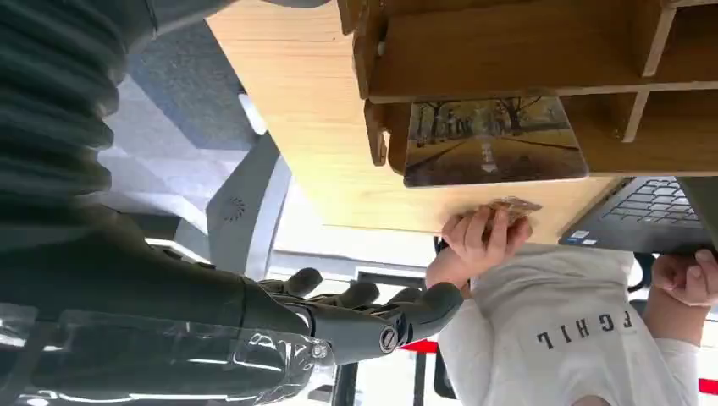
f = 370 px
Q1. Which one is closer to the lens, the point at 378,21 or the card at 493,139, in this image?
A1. card at 493,139

